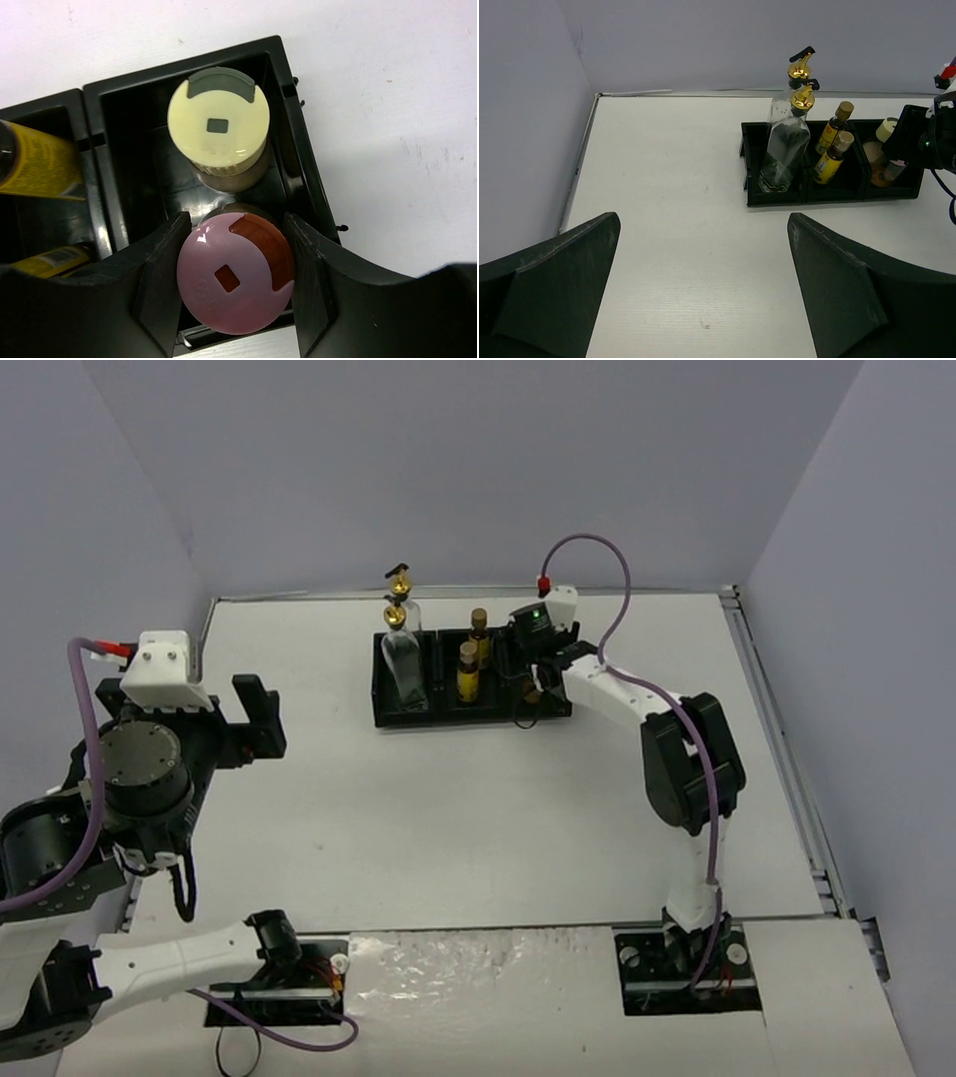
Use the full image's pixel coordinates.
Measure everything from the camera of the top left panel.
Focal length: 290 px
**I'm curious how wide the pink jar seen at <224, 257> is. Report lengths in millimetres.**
50 mm

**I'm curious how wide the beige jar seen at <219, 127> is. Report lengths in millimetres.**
45 mm

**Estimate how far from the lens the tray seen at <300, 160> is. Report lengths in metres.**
0.164 m

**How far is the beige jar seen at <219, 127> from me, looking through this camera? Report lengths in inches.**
5.2 in

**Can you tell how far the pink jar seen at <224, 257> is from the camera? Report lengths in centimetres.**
12.1 cm

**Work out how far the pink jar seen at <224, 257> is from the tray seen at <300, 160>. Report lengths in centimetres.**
7.3 cm

